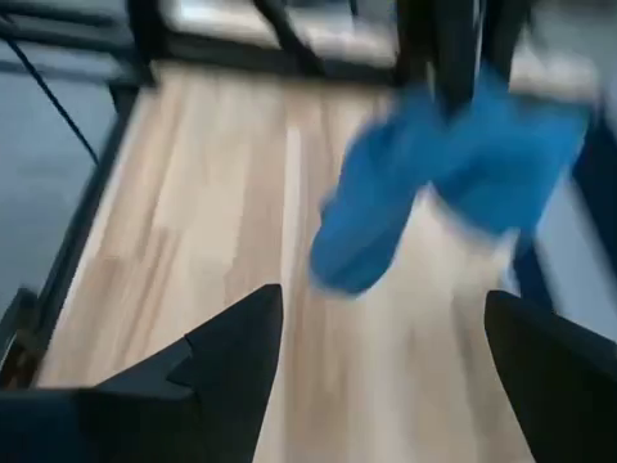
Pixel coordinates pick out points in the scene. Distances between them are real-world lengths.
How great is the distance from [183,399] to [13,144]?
5.323 feet

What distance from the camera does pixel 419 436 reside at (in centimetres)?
34.6

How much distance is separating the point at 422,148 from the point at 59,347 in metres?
0.330

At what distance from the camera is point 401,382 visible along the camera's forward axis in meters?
0.372

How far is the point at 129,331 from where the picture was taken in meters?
0.372

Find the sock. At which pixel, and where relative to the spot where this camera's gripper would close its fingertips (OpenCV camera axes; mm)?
[450, 180], offset (45, -43, 80)

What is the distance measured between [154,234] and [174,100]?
210mm

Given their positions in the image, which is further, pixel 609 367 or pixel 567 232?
pixel 567 232

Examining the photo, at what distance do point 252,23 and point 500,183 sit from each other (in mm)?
610

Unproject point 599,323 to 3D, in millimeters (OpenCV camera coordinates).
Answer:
(210, 66, 280)

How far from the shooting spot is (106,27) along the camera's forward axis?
0.594 metres

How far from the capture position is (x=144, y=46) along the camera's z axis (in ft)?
1.871

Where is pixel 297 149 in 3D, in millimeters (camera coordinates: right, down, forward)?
(-12, -102, 528)

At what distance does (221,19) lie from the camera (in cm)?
66.8

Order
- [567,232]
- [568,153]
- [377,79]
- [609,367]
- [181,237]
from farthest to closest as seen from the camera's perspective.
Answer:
[377,79], [181,237], [567,232], [568,153], [609,367]

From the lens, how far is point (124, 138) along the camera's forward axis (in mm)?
503

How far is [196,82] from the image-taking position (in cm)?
57.8

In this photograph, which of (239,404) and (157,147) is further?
(157,147)
